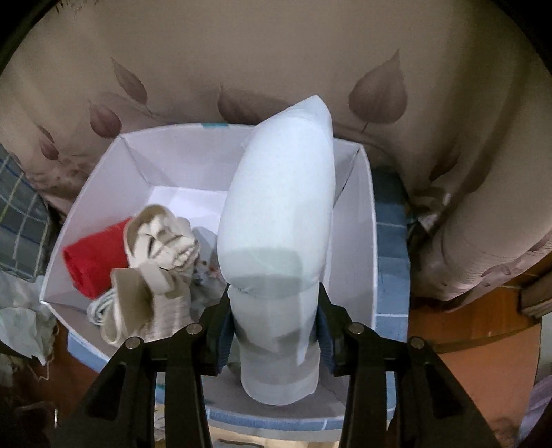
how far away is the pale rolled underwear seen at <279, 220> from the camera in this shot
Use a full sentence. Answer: The pale rolled underwear seen at <279, 220> appears at a camera distance of 8.0 cm.
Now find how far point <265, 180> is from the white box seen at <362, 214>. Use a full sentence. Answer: The straight-line distance between the white box seen at <362, 214> and point <265, 180> is 10.9 cm.
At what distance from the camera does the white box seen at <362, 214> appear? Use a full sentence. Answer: From the look of it, the white box seen at <362, 214> is 16.4 cm from the camera.
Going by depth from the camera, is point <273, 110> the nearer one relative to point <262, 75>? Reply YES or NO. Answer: NO
